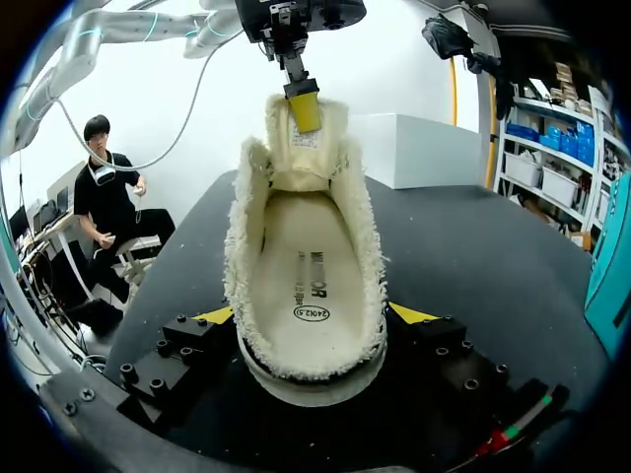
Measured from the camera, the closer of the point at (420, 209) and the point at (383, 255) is the point at (383, 255).
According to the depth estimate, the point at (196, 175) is 132.6 cm from the camera.
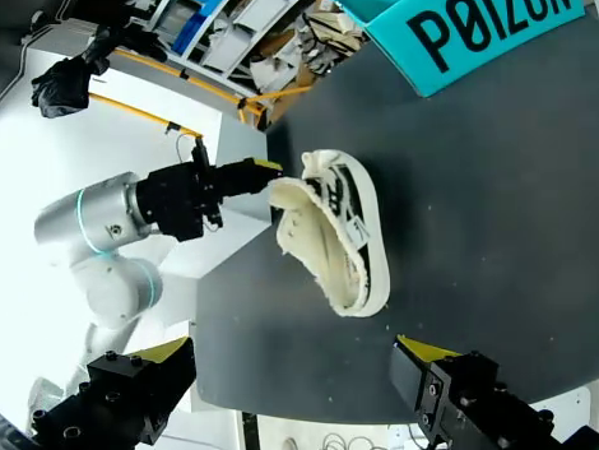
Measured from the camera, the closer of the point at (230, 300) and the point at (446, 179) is the point at (446, 179).
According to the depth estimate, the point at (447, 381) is 5.8 cm from the camera.
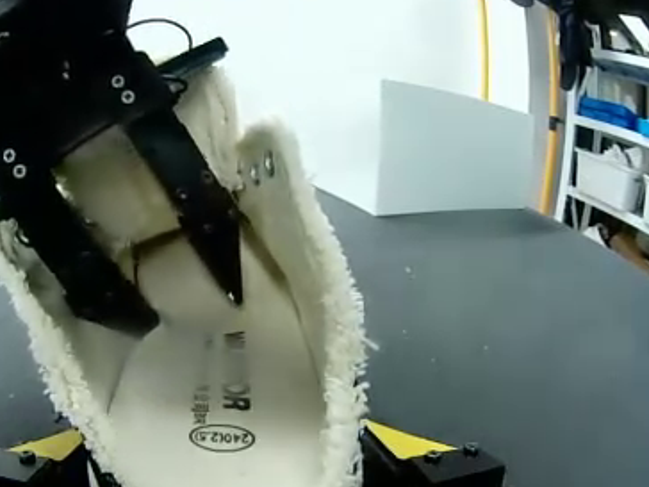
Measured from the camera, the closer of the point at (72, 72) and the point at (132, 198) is the point at (72, 72).
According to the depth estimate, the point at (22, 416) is 10.4 cm from the camera.
